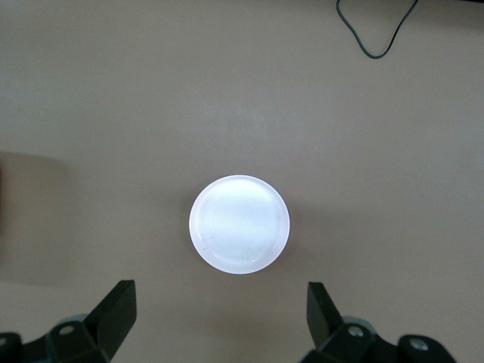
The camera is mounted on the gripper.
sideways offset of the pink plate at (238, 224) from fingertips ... right: 4 mm
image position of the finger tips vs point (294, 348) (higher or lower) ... higher
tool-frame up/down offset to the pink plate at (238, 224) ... down: 63 mm
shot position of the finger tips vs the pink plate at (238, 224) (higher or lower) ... lower
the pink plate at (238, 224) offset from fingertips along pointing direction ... 383 mm
